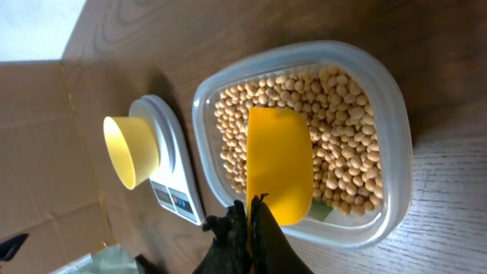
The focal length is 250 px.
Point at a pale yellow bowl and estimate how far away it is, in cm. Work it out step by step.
Position in the image: (131, 141)
Endpoints: (123, 117), (143, 181)
Size in the image = √((143 - 123)² + (181 - 117)²) = 67 px
Physical size ≈ 10.1 cm
Depth = focal length × physical size / size in the image = 250 × 10.1 / 67 = 37.7 cm
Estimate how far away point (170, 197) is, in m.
0.453
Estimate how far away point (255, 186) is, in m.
0.114
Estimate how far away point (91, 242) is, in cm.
105.2
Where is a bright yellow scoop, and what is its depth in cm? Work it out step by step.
Position in the image: (279, 152)
Endpoints: (247, 166), (312, 167)
Size in the image = √((312 - 247)² + (167 - 166)²) = 65 px
Physical size ≈ 3.3 cm
Depth = focal length × physical size / size in the image = 250 × 3.3 / 65 = 12.7 cm
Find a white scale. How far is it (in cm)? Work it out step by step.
Position in the image: (171, 179)
Endpoints: (146, 95), (187, 220)
Size in the image = √((187 - 146)² + (220 - 95)²) = 132 px
Physical size ≈ 22.5 cm
Depth = focal length × physical size / size in the image = 250 × 22.5 / 132 = 42.6 cm
